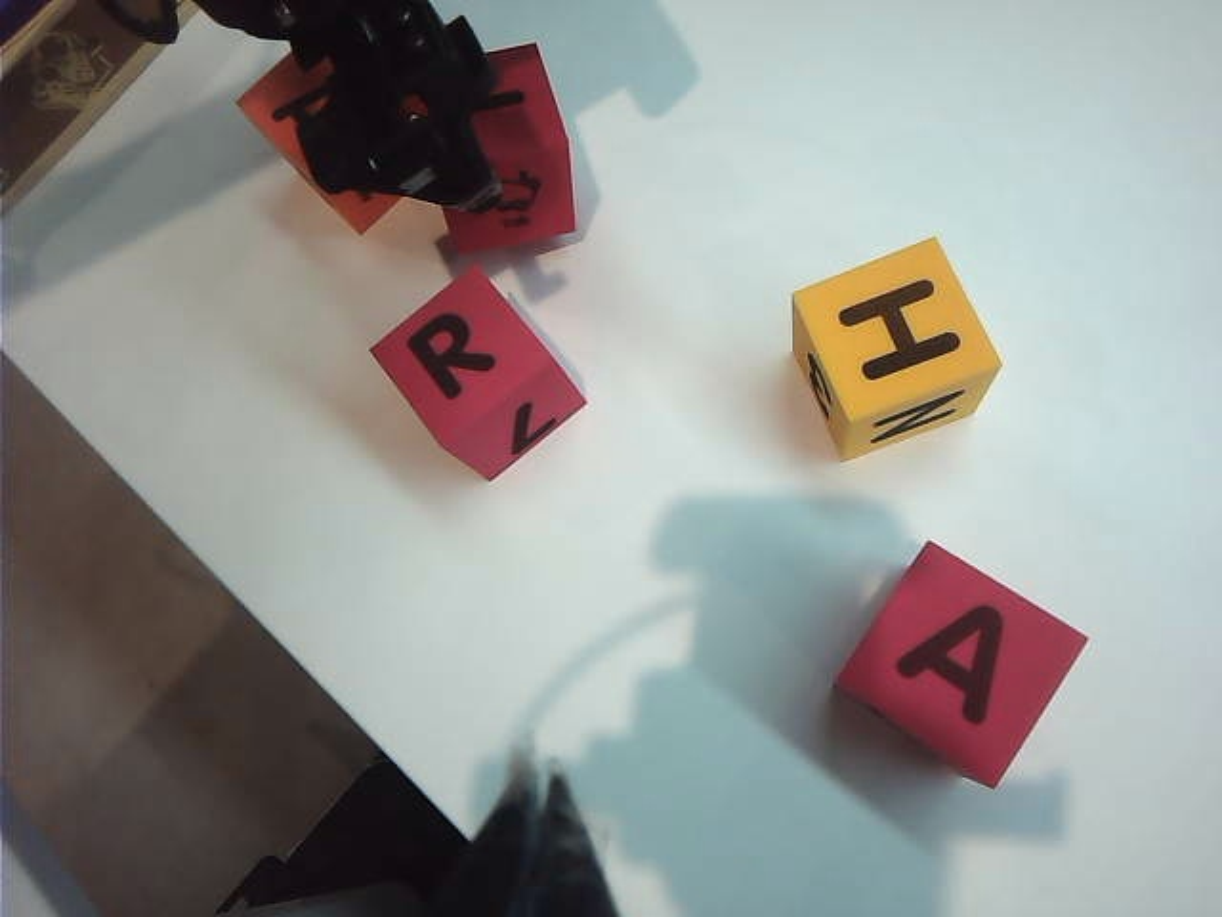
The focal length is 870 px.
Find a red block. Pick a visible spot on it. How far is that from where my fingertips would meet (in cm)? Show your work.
Where the fingertips would meet: at (540, 793), depth ≈ 9.6 cm
Red block: at (478, 373), depth ≈ 30.6 cm
Forward = object depth - fingertip depth = 30.6 - 9.6 = 21.0 cm
Right of the fingertips ≈ -4.2 cm
Down from the fingertips ≈ -6.6 cm
Total distance = √(forward² + right² + down²) = √(21.0² + (-4.2)² + (-6.6)²) = 22.4 cm
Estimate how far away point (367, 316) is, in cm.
38.3
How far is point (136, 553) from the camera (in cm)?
123.7
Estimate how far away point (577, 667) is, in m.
0.323
